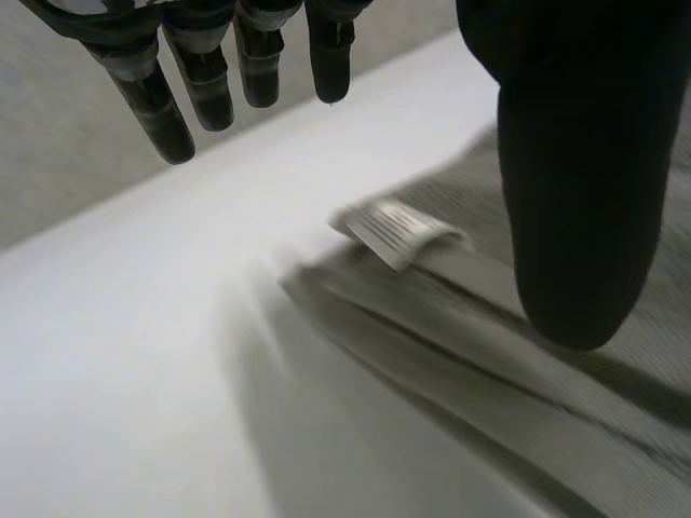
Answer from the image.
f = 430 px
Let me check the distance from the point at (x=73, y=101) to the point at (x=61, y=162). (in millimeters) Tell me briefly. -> Measured point to point, the point at (x=73, y=101) and the point at (x=61, y=162) are 86 mm apart.
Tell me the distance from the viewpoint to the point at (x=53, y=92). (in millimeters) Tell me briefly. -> Relative to the camera, the point at (x=53, y=92) sits at a depth of 556 mm.
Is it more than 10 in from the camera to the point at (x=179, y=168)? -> Yes
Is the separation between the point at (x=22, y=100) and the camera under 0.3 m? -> No
